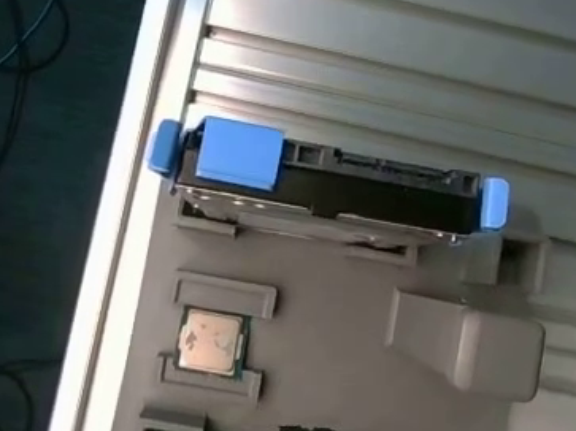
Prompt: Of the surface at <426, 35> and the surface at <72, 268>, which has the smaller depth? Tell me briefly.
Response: The surface at <426, 35>.

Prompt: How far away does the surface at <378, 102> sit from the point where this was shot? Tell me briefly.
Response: Maybe 14.5 inches.

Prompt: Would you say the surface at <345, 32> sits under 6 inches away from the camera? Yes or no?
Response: no

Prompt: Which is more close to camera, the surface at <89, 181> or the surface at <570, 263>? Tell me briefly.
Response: The surface at <570, 263>, by the look of it.

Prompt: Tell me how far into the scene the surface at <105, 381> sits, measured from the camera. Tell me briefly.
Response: 13.9 inches or so.

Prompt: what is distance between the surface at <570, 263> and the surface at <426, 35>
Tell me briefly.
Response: I get 6.2 inches.

